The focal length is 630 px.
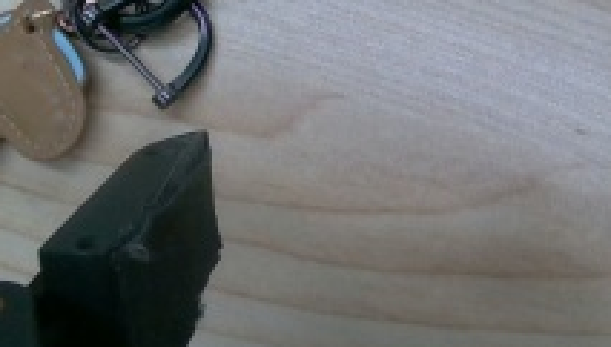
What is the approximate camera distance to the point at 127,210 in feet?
0.253

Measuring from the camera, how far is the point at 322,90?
0.136 meters

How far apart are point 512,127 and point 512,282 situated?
0.108 ft

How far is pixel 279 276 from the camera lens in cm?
13.6

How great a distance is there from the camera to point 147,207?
78 millimetres

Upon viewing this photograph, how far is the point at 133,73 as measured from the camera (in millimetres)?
141

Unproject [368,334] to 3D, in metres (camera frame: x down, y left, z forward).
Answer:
(0.034, -0.014, 0.134)

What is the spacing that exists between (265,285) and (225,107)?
39 millimetres

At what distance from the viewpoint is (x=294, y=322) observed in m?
0.136

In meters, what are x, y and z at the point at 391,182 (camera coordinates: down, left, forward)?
(0.002, -0.019, 0.133)

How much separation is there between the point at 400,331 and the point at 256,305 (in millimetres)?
31

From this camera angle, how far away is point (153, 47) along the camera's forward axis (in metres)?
0.141

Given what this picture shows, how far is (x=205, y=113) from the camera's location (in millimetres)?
139

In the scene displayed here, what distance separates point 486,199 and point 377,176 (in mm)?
24

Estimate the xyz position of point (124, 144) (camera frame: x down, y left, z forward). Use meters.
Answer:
(-0.007, 0.039, 0.141)

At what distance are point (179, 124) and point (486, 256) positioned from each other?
72 millimetres

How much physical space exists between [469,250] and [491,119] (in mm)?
29

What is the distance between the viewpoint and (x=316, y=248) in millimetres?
135
